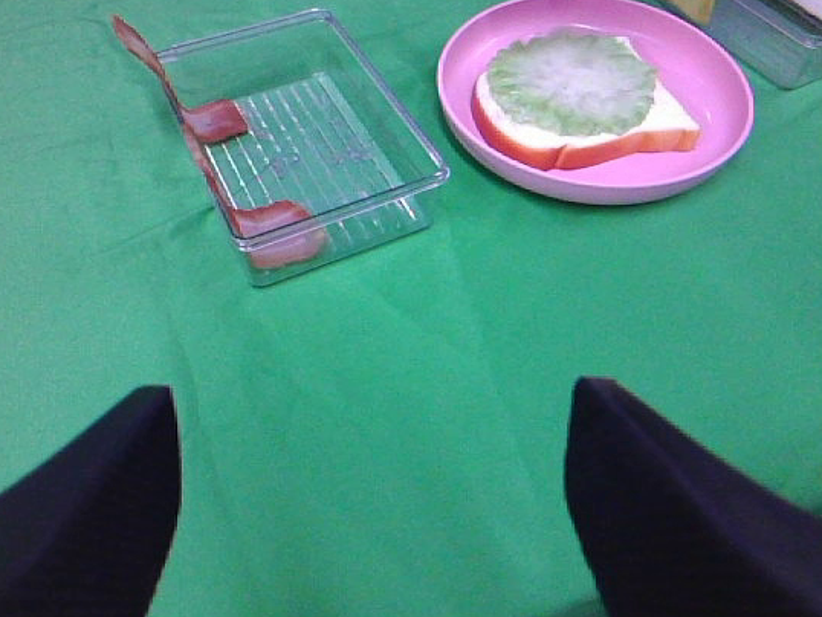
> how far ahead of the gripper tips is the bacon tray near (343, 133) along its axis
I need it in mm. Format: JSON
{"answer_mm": 419}
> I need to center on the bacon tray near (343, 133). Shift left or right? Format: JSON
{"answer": "left"}
